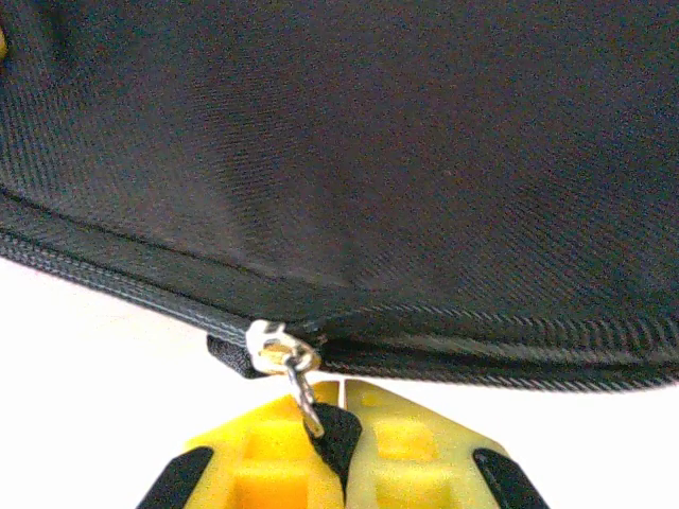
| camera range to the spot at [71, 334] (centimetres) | 17 |
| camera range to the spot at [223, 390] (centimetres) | 16 |
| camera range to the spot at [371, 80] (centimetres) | 17 |
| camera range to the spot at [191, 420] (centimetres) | 16 |
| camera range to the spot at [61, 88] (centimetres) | 17 |
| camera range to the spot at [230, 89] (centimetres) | 17 |
